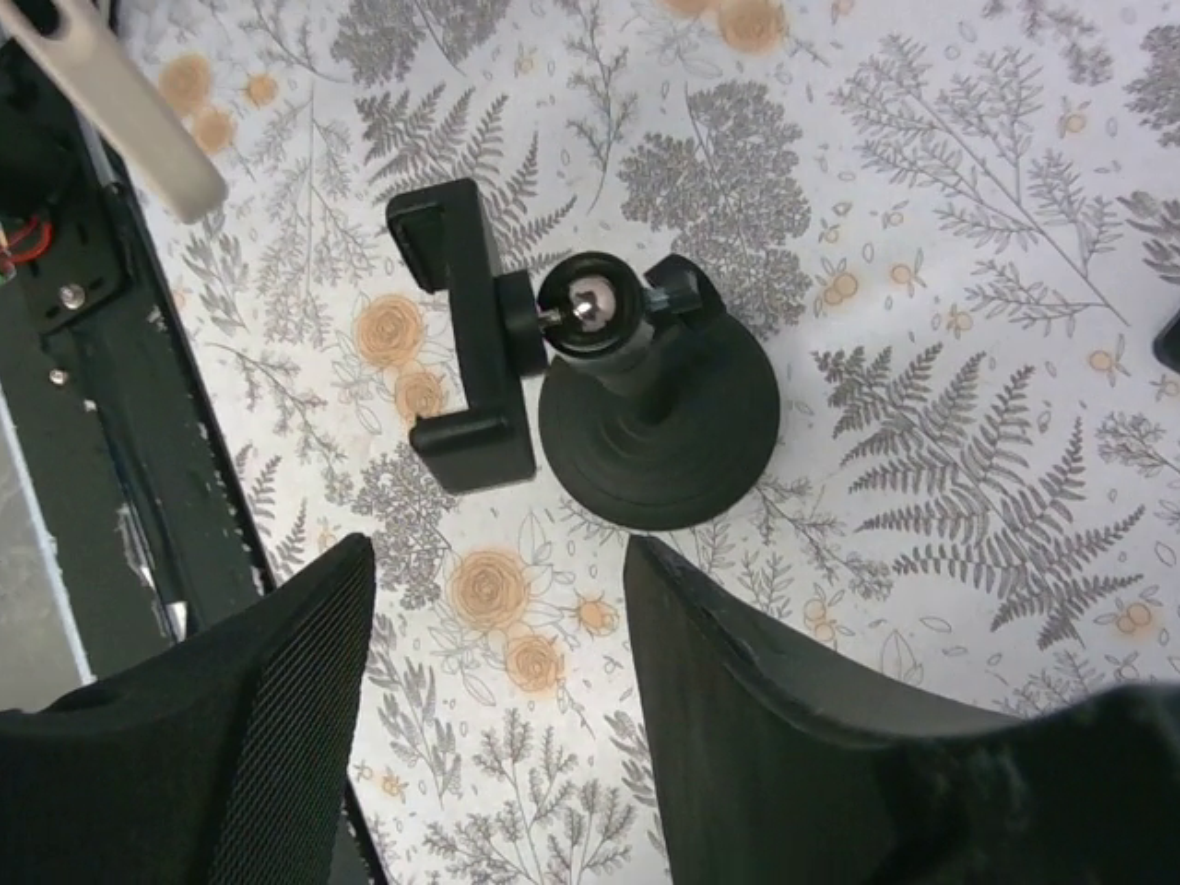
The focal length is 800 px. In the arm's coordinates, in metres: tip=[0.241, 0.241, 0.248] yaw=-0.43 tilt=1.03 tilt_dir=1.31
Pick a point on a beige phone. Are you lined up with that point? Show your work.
Beige phone: at (76, 54)
Where the gripper would land if lowered straight down: (645, 555)
Offset right in the image ≈ -0.055 m
Offset up in the image ≈ 0.079 m
Image right, in the arm's axes = (cos(yaw), sin(yaw)) = (cos(-0.43), sin(-0.43)) = (0.909, -0.417)
Image up, in the arm's axes = (-sin(yaw), cos(yaw)) = (0.417, 0.909)
Move = offset right × image right + offset up × image up = -0.055 × (0.909, -0.417) + 0.079 × (0.417, 0.909) = (-0.017, 0.095) m
Target = tip + move = (0.241, 0.241) + (-0.017, 0.095) = (0.224, 0.336) m
Distance to move = √((-0.017)² + 0.095²) = 0.097 m
Lined up (within 0.02 m)? 0.097 ≥ 0.02, so no
